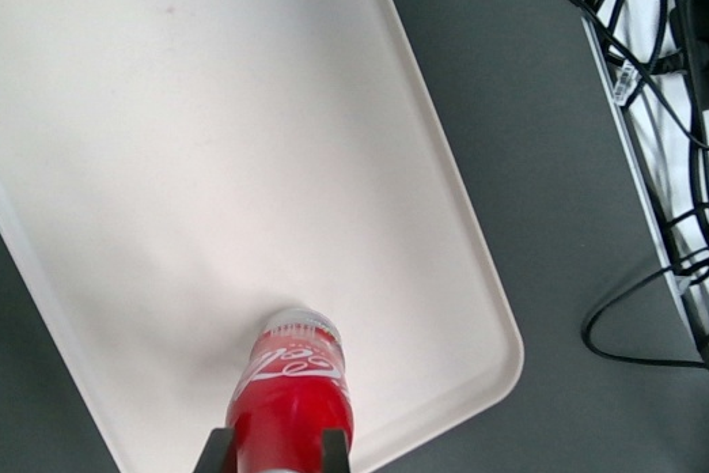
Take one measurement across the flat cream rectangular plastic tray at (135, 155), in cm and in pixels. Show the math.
True size ≈ 25.7 cm
Opposite edges: (14, 258), (429, 97)
Apparent size = sqrt((429 - 14)^2 + (258 - 97)^2) = 445 px
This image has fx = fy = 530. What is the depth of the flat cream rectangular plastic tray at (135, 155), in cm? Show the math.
Depth = focal length * true size / apparent size = 530 * 25.7 / 445 = 30.6 cm
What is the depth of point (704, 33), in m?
0.353
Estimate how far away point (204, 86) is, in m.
0.297
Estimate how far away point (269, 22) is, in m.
0.303
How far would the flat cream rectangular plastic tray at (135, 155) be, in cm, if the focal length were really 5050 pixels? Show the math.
Depth = focal length * true size / apparent size = 5050 * 25.7 / 445 = 291.7 cm
